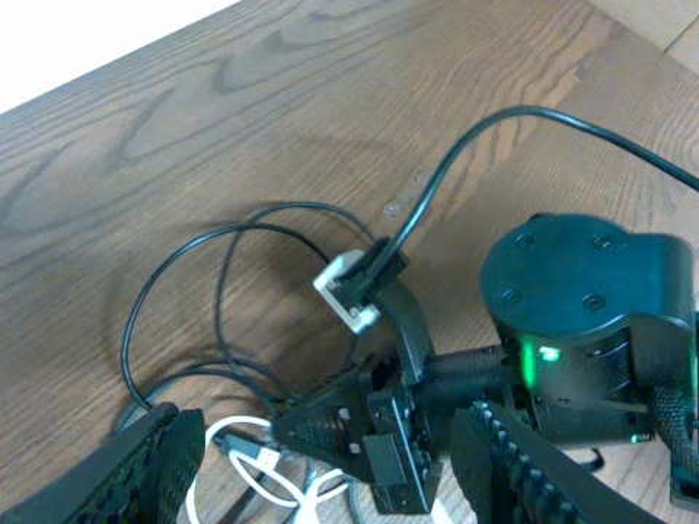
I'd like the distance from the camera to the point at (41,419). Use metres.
Somewhere near 0.307m.
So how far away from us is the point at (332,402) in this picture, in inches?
Maybe 10.7in.
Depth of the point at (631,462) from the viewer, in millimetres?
It's 393mm away.
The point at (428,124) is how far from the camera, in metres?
I'd estimate 0.519m.
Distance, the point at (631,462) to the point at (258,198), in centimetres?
Approximately 38.4cm.
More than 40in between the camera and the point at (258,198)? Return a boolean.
False
